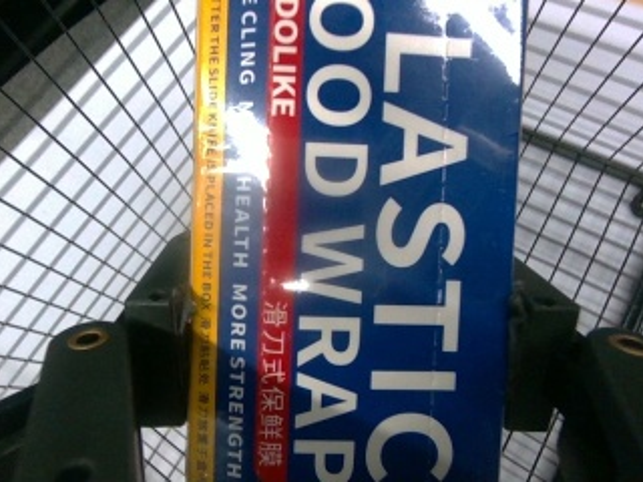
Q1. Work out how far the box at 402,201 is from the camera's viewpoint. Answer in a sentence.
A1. Along the camera's viewing axis, the box at 402,201 is 6.3 cm out.

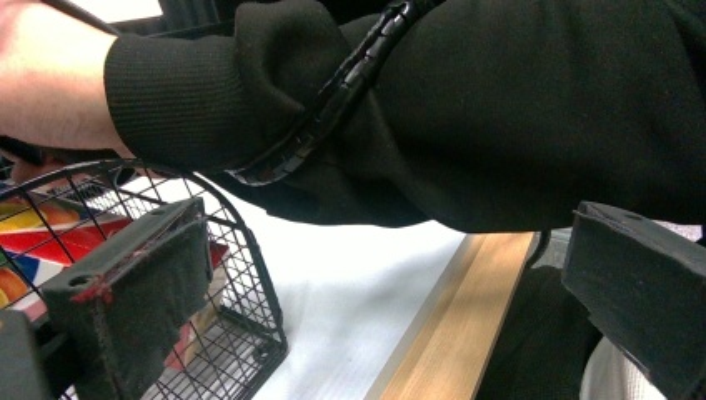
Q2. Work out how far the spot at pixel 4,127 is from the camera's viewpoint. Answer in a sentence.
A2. Along the camera's viewing axis, the spot at pixel 4,127 is 14.7 cm out.

